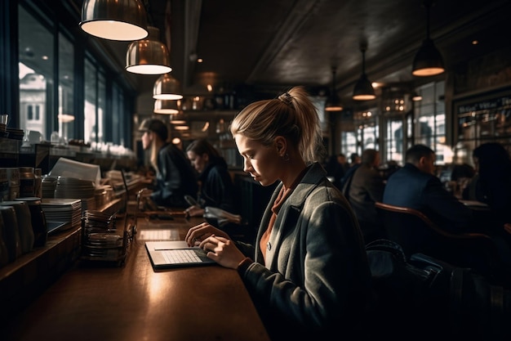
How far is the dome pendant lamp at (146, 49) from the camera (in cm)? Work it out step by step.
Edges: (148, 26), (148, 74)
Physical span ≈ 30.7 cm
Span in pixels = 74 - 26 = 48 px
Focal length ≈ 440 px
Depth = focal length × physical span / span in pixels = 440 × 30.7 / 48 = 281.4 cm
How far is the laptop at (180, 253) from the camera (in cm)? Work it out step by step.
Edges: (151, 263), (214, 261)
Physical span ≈ 28.3 cm
Span in pixels = √((214 - 151)² + (263 - 261)²) = 63 px
Depth = focal length × physical span / span in pixels = 440 × 28.3 / 63 = 197.7 cm
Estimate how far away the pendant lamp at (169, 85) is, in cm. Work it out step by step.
Edges: (153, 88), (181, 88)
Physical span ≈ 25.1 cm
Span in pixels = 181 - 153 = 28 px
Depth = focal length × physical span / span in pixels = 440 × 25.1 / 28 = 394.4 cm
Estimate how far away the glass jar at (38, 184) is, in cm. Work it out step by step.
Edges: (38, 168), (38, 197)
Physical span ≈ 14.0 cm
Span in pixels = 197 - 168 = 29 px
Depth = focal length × physical span / span in pixels = 440 × 14.0 / 29 = 212.4 cm
